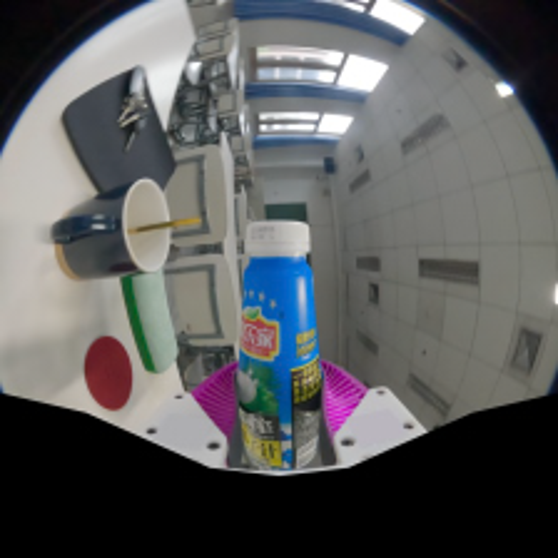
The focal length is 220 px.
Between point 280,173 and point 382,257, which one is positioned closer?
point 382,257

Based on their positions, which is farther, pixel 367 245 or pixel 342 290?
pixel 342 290

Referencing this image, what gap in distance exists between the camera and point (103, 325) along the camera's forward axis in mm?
177

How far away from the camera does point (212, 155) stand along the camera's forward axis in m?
0.774

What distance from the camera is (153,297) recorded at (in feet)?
0.848

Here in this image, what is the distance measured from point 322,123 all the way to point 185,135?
3457mm

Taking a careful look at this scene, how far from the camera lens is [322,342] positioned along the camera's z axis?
19.822 feet

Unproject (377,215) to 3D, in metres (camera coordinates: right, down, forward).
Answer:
(1.758, -1.124, 3.522)

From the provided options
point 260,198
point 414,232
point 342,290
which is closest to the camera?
point 414,232

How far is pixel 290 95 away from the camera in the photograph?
9.442 feet

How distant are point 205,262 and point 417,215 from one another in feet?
8.930

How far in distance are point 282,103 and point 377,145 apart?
2.005m

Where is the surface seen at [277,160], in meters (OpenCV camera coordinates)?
(-0.039, -3.043, 5.077)

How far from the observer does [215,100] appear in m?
1.763

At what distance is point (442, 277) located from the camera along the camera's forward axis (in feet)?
6.656

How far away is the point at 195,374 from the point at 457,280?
258.2 centimetres

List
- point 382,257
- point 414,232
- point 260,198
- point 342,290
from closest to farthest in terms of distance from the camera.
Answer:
point 414,232
point 382,257
point 260,198
point 342,290

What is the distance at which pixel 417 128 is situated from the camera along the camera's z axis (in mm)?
1834

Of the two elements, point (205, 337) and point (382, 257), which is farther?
point (382, 257)

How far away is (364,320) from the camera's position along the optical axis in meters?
4.366

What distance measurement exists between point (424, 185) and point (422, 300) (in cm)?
150.0

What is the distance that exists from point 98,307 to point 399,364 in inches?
148.58

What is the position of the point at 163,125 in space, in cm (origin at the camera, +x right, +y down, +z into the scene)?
(-21.2, -27.8, 27.7)
